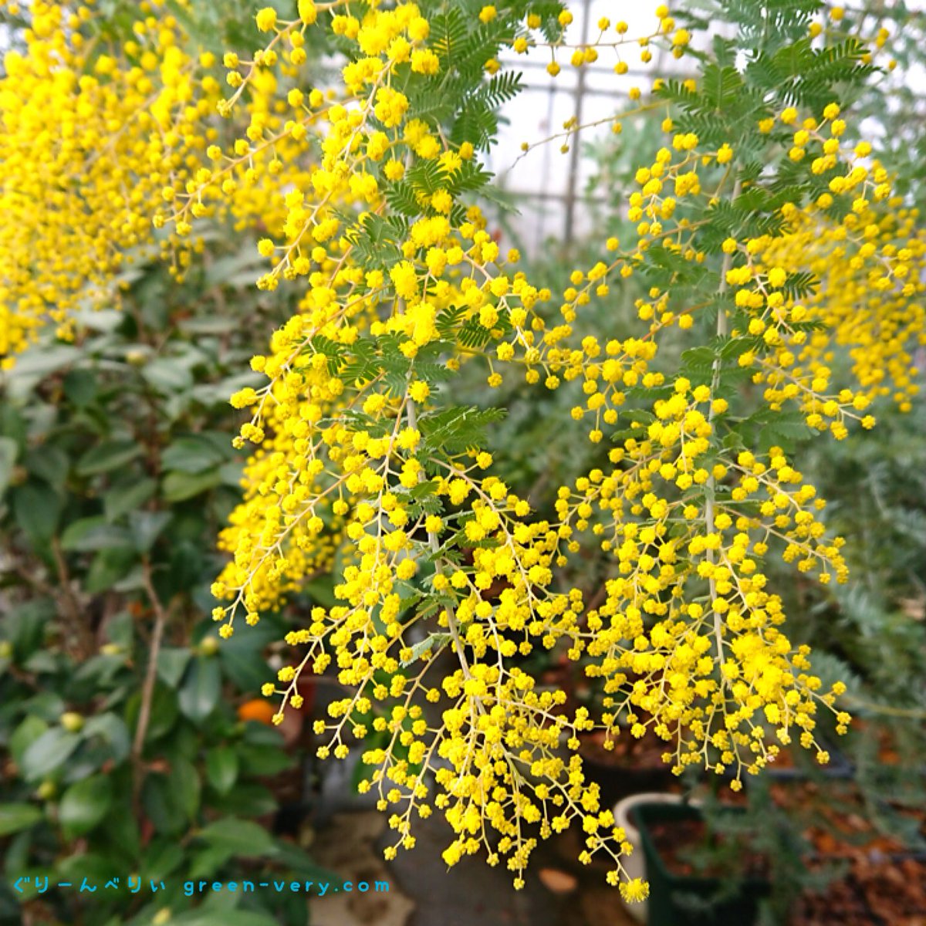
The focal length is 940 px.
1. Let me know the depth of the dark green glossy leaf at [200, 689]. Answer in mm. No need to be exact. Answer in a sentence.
From where the picture was taken, the dark green glossy leaf at [200, 689] is about 937 mm away.
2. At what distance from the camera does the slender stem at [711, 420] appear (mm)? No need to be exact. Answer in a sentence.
The z-distance from the camera to the slender stem at [711, 420] is 537 mm.
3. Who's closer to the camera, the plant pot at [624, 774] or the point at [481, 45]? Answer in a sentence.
Between the plant pot at [624, 774] and the point at [481, 45], the lens is nearest to the point at [481, 45].
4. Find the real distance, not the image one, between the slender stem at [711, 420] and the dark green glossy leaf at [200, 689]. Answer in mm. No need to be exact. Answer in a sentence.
The distance from the slender stem at [711, 420] to the dark green glossy leaf at [200, 689] is 619 mm.
